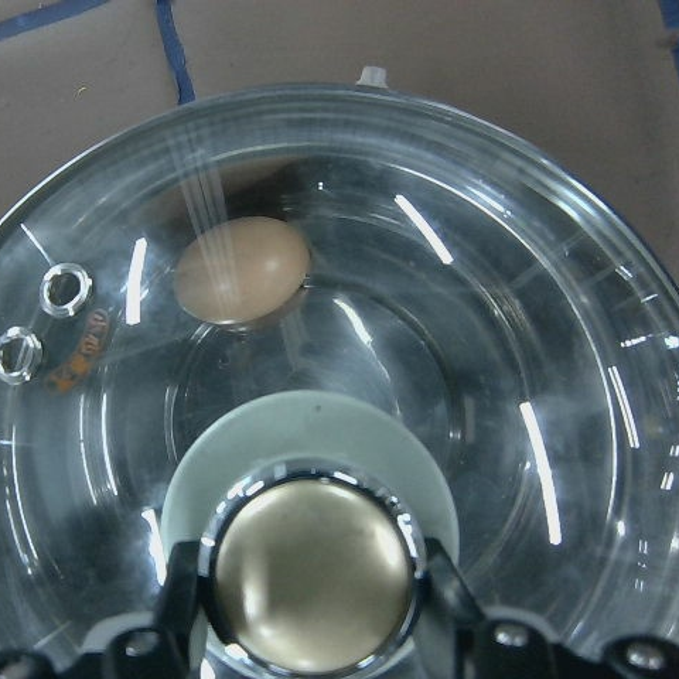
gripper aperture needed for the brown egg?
5.5cm
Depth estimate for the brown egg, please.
26.0cm
